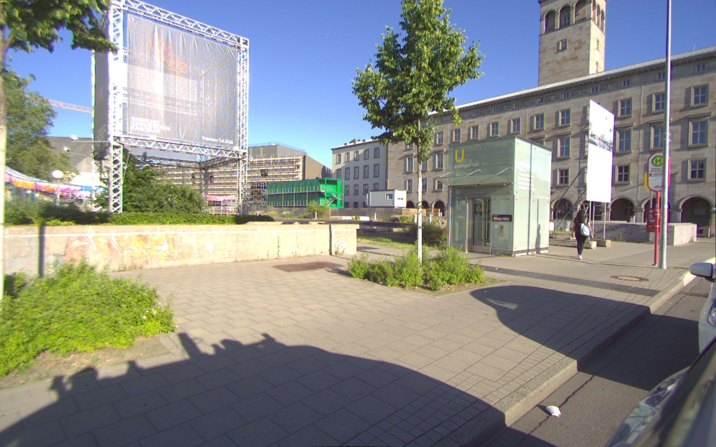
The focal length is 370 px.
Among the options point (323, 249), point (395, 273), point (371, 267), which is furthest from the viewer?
point (323, 249)

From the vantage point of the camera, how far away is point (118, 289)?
5912 mm

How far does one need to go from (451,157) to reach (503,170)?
7.61 ft

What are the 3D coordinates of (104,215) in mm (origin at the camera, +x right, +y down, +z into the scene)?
(-8148, -114, 12148)

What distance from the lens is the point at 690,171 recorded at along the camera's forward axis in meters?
43.1

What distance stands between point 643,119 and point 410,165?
3847 centimetres

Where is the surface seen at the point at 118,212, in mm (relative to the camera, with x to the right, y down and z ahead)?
(-8606, -241, 13579)

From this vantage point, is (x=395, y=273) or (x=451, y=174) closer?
(x=395, y=273)

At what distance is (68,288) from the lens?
154 inches

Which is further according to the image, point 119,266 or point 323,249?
point 323,249

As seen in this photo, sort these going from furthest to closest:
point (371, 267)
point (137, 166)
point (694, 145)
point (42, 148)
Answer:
point (42, 148)
point (694, 145)
point (137, 166)
point (371, 267)

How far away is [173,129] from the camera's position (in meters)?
14.5

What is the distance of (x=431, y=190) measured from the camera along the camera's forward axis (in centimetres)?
7034

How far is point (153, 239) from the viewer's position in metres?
8.16

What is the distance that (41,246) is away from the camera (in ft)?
22.7

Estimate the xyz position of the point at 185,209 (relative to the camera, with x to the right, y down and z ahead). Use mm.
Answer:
(-6874, -369, 15195)

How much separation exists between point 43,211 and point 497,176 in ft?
51.6

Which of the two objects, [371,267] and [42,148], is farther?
[42,148]

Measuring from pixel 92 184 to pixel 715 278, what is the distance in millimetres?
20520

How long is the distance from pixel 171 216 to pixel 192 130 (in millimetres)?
3650

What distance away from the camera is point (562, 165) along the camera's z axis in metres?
53.3

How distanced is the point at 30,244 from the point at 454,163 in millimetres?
13325

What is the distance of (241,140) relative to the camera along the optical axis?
17.2m
